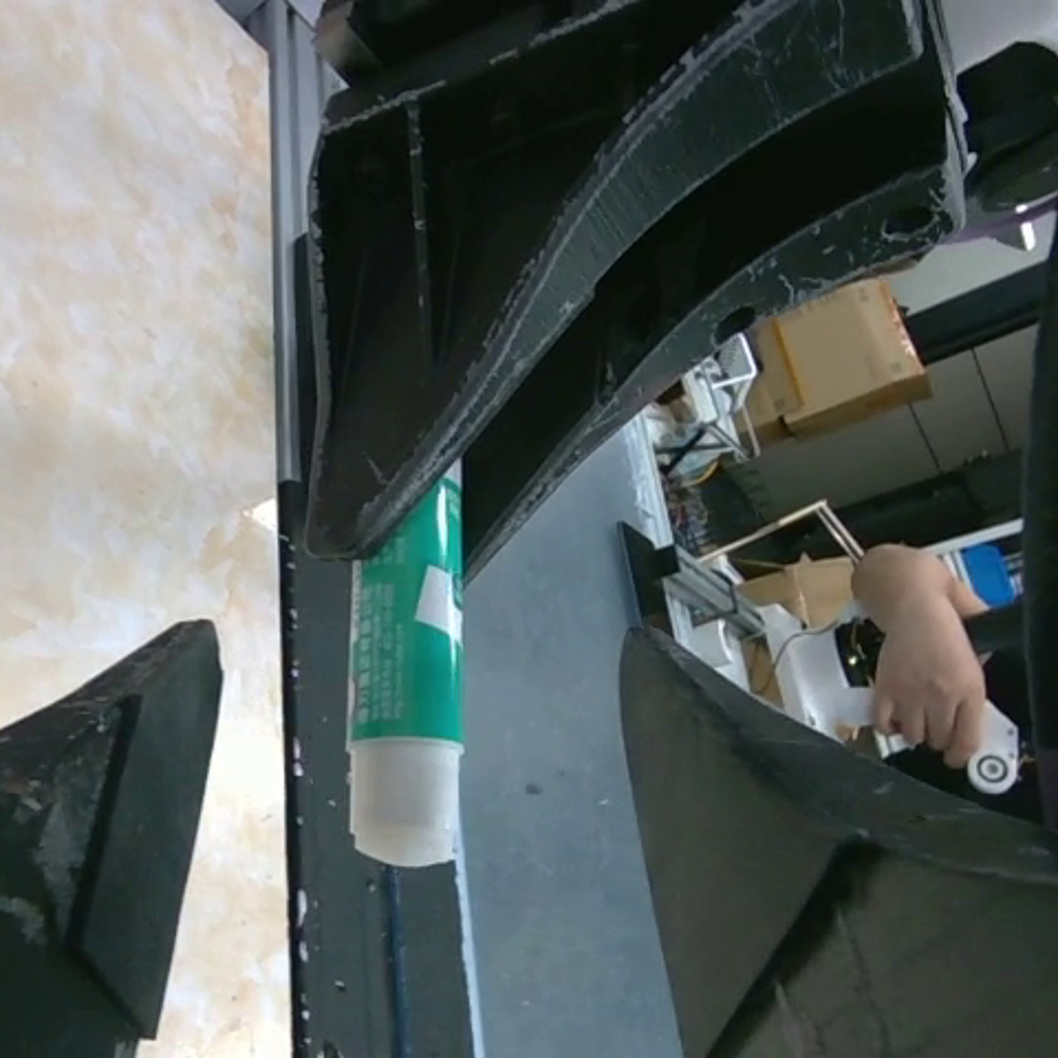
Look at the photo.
The physical width of the green-and-white glue stick comes out to 0.8in.
At its longest, the green-and-white glue stick measures roughly 2.3in.
The green-and-white glue stick lies at roughly 6.4in from the camera.
